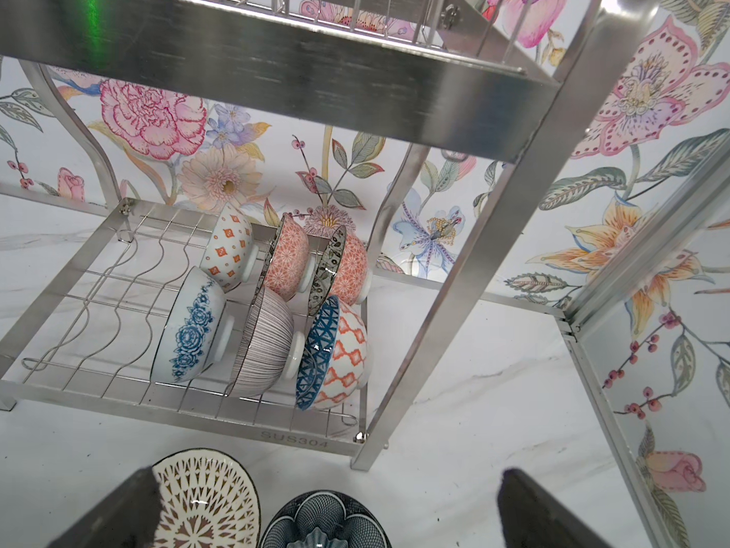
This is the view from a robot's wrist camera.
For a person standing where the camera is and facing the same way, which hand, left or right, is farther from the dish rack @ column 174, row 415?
right
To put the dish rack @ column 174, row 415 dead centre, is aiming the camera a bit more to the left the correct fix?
yes
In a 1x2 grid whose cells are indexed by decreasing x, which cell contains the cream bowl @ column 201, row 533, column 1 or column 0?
column 1
